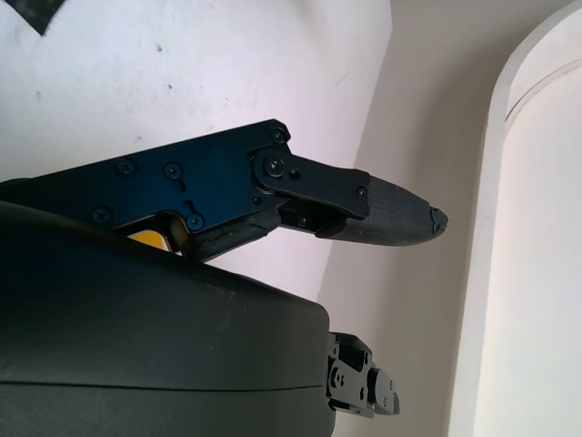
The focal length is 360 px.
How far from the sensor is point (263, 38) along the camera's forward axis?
0.363 meters

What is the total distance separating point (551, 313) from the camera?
0.750m

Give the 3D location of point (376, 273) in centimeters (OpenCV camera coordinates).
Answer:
(16.7, 11.7, 77.2)

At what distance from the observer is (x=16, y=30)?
0.545 feet

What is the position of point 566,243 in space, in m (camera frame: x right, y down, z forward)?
(0.584, 0.053, 0.774)

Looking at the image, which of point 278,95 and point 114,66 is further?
point 278,95

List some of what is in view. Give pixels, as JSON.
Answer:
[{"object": "yellow block", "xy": [145, 238]}]

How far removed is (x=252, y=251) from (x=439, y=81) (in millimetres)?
797

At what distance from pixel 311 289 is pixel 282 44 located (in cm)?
40.0

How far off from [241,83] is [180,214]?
292mm

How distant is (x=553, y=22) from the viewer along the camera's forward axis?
77.9 cm

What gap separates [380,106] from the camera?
866 mm

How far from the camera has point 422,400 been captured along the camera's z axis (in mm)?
730

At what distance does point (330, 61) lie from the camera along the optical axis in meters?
0.550

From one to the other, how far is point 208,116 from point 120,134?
0.092m

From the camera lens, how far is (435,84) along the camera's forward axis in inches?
37.28

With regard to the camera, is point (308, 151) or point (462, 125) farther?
point (462, 125)

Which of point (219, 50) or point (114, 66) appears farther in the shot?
point (219, 50)
